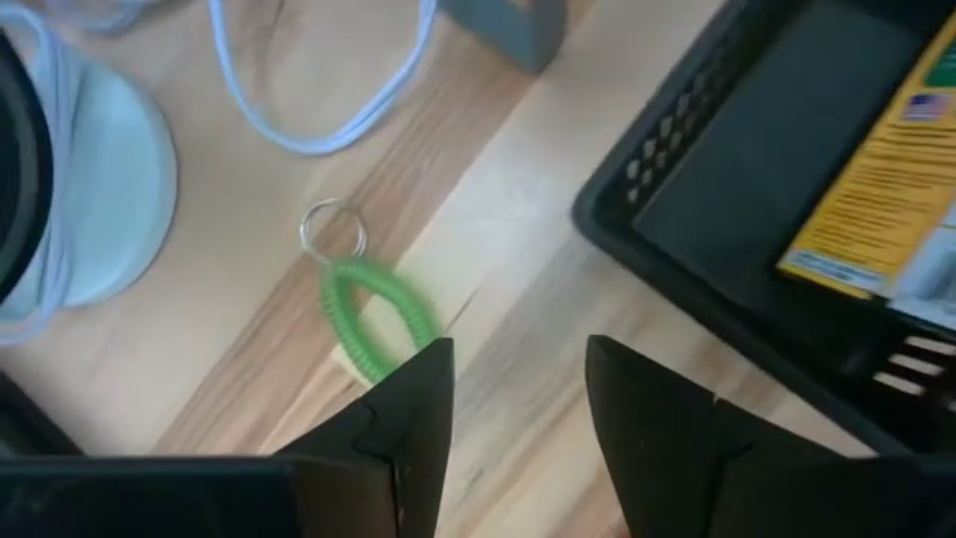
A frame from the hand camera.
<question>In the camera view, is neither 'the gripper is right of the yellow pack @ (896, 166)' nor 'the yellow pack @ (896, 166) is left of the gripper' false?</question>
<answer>no</answer>
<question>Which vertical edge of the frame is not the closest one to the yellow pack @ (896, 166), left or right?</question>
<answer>left</answer>
